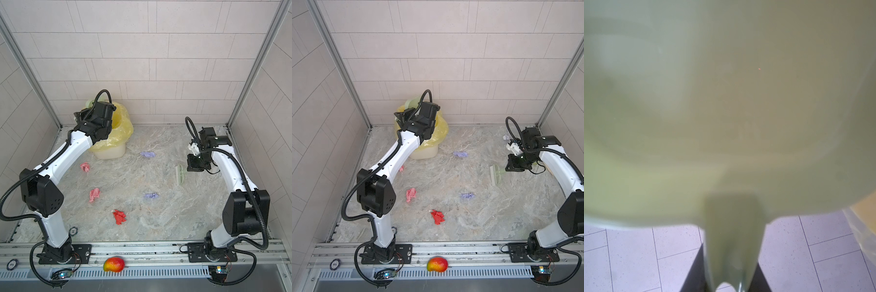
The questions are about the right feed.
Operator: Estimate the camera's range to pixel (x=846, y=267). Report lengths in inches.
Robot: 15.5 in.
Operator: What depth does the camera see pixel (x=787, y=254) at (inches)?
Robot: 16.0 in.
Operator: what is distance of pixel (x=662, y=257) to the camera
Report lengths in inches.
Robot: 15.5 in.
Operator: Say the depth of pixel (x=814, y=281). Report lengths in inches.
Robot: 15.4 in.
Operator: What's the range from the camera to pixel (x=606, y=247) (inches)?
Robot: 15.6 in.
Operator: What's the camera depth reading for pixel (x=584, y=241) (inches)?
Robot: 15.7 in.
